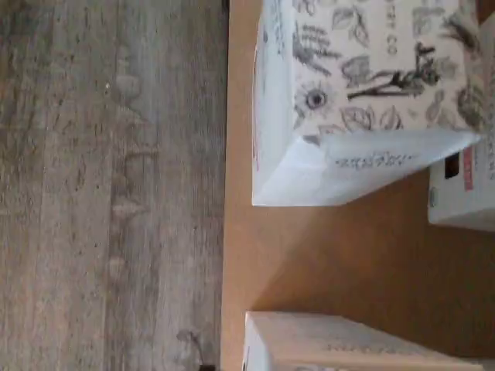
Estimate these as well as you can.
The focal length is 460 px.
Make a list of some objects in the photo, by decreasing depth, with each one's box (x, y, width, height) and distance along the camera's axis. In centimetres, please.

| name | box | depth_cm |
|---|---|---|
| white box | [428, 14, 67, 217] | 28.7 |
| white box | [242, 312, 241, 59] | 17.0 |
| white box | [252, 0, 232, 206] | 14.8 |

